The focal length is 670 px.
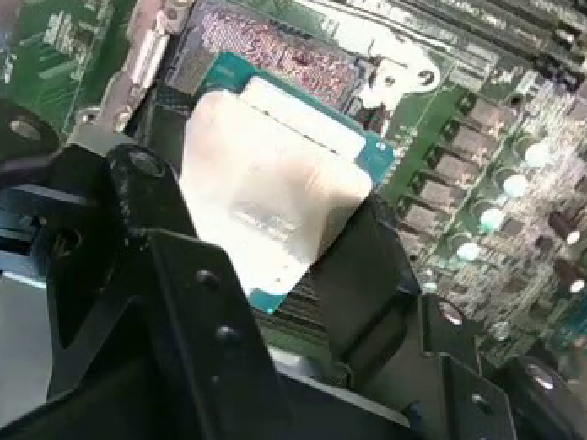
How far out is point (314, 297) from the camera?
0.847 ft

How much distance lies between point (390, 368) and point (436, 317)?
13 millimetres

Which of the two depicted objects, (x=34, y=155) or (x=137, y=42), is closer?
(x=34, y=155)

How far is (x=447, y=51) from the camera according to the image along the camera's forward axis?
217 mm

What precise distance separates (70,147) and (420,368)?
7.1cm

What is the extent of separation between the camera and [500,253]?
0.258 m

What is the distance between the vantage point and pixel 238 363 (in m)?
0.078

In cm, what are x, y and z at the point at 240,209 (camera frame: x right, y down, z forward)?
(-1.2, -0.2, 15.0)

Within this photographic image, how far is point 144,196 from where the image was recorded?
0.344 feet

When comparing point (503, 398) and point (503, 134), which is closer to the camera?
point (503, 398)

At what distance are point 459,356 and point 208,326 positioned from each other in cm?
5.3

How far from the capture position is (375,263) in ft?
0.477

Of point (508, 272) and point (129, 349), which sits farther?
point (508, 272)

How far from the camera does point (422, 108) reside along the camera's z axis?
0.226 m

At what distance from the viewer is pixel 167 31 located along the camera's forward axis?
0.198m

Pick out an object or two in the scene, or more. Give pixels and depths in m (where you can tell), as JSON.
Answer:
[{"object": "socket", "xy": [275, 66]}, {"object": "cpu", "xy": [272, 191], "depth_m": 0.149}]

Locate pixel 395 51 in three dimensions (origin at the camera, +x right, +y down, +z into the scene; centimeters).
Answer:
(3.2, -5.3, 21.4)

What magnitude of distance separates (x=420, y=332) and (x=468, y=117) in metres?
0.121
